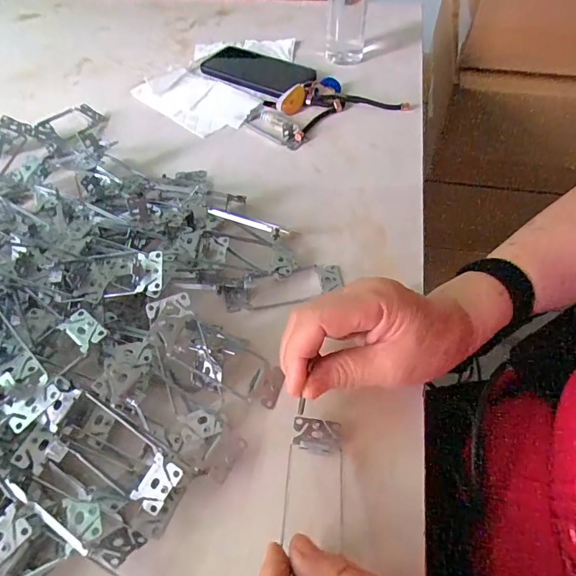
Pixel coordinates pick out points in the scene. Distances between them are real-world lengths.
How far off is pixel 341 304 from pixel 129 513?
0.192 meters

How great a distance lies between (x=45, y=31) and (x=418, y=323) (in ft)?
2.694

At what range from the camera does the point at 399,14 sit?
2.307ft

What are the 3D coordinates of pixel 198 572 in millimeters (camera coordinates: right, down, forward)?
(-55, 176, 246)

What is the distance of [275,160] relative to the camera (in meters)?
0.465

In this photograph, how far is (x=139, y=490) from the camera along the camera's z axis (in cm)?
25.0

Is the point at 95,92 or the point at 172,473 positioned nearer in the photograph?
the point at 172,473

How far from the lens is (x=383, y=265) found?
37.0 cm

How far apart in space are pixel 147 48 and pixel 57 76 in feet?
0.479

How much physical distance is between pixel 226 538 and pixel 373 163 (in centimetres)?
38.8

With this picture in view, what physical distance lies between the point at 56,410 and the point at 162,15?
72.7cm

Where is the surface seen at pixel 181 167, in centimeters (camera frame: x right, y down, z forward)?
(-12.6, -14.3, 47.2)

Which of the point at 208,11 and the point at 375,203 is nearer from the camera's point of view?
the point at 375,203

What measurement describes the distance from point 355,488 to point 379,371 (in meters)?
0.085

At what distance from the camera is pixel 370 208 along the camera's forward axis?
0.417m

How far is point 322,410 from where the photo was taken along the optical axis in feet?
0.948

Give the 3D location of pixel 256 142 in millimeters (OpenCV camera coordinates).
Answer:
(-38, -177, 487)

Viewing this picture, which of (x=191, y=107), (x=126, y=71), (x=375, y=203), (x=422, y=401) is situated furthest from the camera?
(x=126, y=71)

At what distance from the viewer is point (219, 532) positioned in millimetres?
259

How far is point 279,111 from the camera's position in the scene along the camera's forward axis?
0.517 metres

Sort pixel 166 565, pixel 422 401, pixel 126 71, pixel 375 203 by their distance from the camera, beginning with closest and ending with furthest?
pixel 166 565 < pixel 422 401 < pixel 375 203 < pixel 126 71

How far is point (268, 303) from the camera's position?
353 mm

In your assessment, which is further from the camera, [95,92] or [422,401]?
[95,92]
